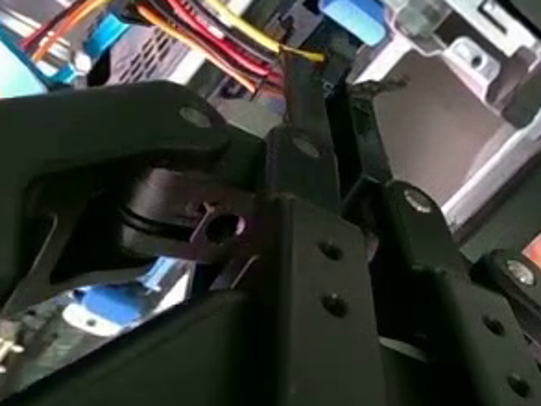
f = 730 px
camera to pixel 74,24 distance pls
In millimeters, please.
264mm
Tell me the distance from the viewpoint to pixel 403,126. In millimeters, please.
269mm
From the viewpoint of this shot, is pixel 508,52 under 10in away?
yes
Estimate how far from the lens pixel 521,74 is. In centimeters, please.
18.4cm
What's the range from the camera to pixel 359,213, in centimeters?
13.5cm
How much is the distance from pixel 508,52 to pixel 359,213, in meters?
0.071m
